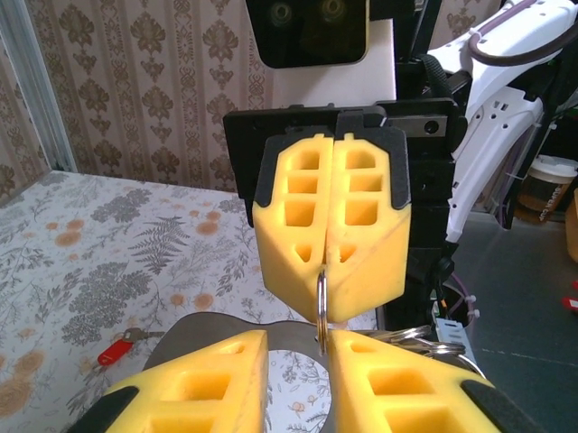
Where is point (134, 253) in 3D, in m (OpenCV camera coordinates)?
(-0.269, 0.061, 0.597)

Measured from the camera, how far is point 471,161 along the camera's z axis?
1.397ft

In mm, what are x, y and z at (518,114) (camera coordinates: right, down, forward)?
(260, -118, 399)

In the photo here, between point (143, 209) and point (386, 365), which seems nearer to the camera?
point (386, 365)

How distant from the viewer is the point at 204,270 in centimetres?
57.9

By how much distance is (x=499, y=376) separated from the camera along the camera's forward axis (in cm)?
46.4

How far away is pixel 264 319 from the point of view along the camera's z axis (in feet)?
1.669

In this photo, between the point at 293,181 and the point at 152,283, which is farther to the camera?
the point at 152,283

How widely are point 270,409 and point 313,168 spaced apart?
0.371 metres

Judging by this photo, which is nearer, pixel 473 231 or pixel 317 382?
pixel 317 382

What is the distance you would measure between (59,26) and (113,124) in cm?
20.3

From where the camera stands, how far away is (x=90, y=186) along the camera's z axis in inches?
29.61

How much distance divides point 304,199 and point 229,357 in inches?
2.18

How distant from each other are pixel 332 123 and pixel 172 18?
645 millimetres

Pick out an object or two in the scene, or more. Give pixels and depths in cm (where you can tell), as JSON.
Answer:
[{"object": "keyring", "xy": [321, 297]}, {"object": "paper cup", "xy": [546, 186], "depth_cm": 71.6}, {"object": "keys", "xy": [116, 351], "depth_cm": 44.1}]

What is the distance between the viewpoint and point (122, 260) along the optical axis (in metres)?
0.581

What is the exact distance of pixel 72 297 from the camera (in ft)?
1.681

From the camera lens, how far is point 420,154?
159mm
